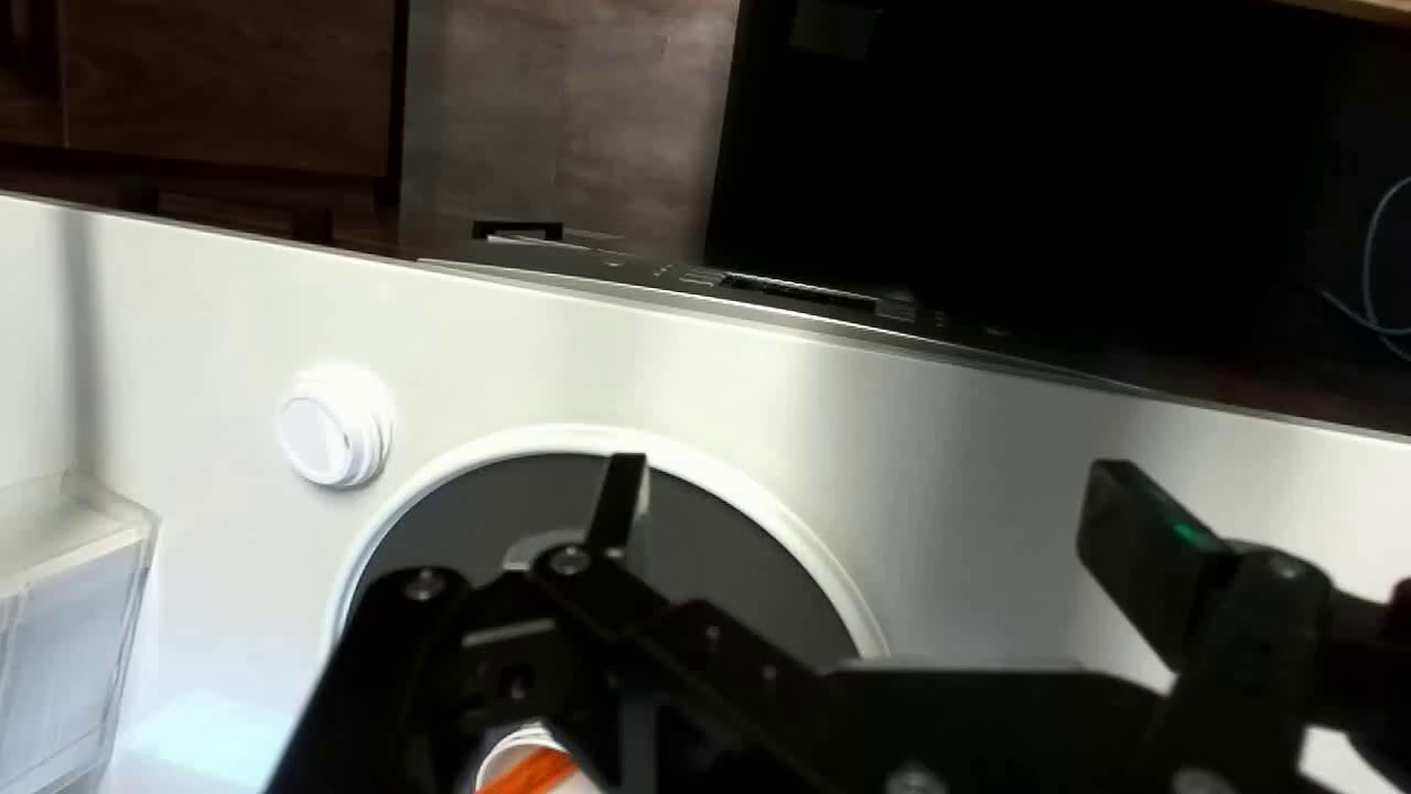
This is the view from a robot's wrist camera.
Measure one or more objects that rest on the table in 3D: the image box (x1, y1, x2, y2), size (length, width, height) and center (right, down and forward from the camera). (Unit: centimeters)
- white plastic lid: [276, 365, 392, 487]; [8.6, 8.2, 3.0]; [-27.8, 2.0, 61.0] cm

